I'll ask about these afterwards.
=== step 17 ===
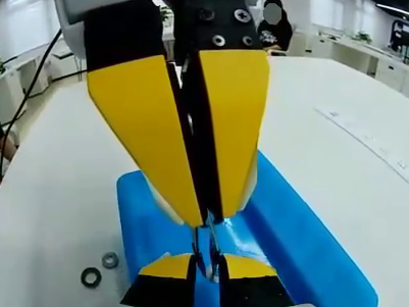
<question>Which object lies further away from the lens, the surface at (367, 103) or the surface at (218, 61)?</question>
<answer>The surface at (367, 103), I'd say.</answer>
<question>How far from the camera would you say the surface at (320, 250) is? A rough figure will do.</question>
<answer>It's 11 centimeters away.</answer>
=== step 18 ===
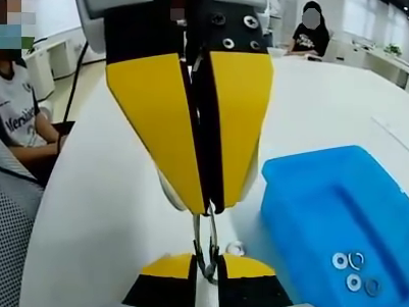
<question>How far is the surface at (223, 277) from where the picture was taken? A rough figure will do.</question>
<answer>Around 8 centimeters.</answer>
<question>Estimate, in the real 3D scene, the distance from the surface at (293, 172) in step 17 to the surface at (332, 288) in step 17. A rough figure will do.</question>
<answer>It comes to 15 centimeters.</answer>
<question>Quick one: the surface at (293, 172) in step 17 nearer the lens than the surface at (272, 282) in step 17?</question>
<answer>No</answer>
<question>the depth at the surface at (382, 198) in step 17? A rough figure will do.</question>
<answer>Looks like 19 centimeters.</answer>
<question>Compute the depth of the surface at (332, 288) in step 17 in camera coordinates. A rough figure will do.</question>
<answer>10 centimeters, roughly.</answer>
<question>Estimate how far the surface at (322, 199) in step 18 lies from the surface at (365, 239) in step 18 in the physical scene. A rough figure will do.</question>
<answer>My estimate is 6 centimeters.</answer>
